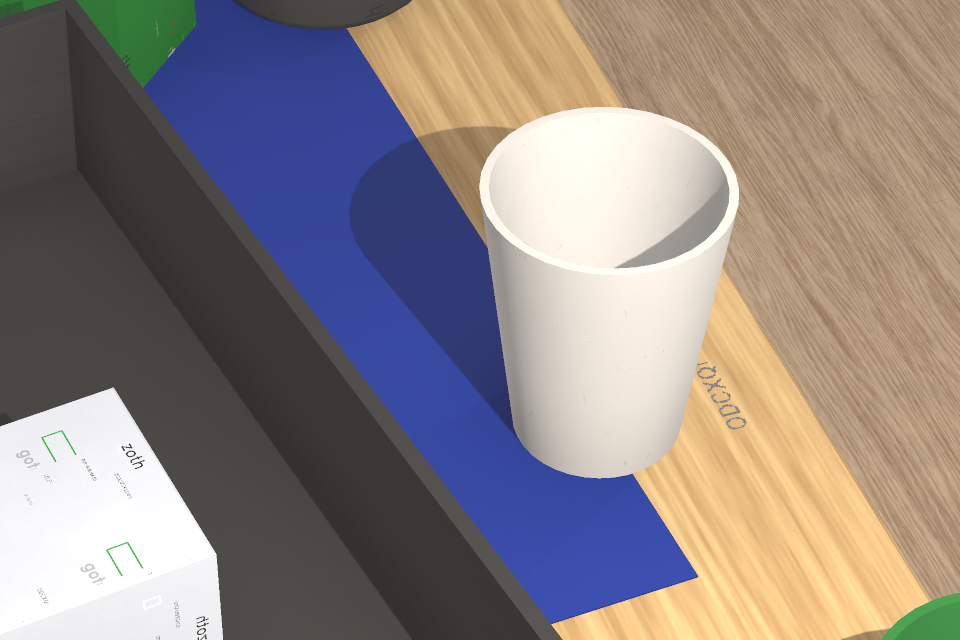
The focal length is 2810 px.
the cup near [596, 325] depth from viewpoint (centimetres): 86.4
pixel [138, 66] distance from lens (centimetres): 106.0
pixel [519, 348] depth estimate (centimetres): 89.3
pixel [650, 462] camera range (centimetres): 92.6
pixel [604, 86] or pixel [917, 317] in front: pixel [604, 86]
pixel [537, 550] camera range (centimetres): 89.9
